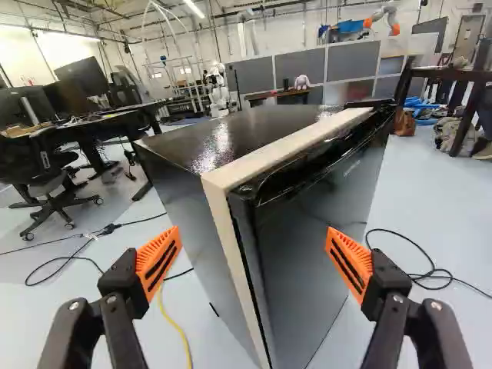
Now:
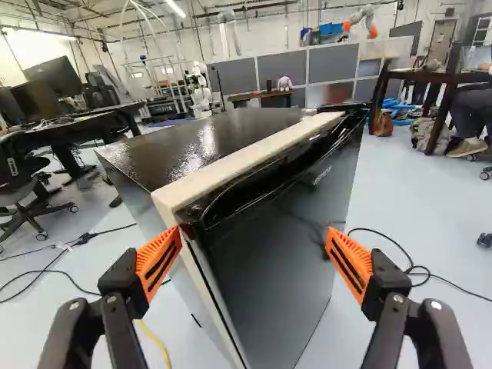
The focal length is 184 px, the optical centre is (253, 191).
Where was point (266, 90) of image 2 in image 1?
[283, 89]
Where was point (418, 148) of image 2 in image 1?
[442, 149]
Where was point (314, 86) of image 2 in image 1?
[332, 84]
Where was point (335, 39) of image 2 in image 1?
[355, 36]
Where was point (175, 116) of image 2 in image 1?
[192, 115]
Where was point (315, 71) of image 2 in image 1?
[334, 69]
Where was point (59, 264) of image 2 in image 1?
[86, 251]
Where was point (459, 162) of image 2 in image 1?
[485, 165]
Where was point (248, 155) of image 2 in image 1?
[284, 146]
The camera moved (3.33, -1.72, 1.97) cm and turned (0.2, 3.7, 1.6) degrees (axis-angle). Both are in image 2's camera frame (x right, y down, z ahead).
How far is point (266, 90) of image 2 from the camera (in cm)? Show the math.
In image 1: (283, 89)
Lens distortion: small
Without the rotation = (283, 89) rotated by (-0.2, -3.7, -1.6) degrees = (268, 90)
Shift in x = 268 − 266 = 2 px, too small to triangulate
Depth by eye ≈ 319.9 cm
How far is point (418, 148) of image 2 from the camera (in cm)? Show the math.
In image 1: (442, 149)
Lens distortion: too large to triangulate
Depth by eye ≈ 200.9 cm
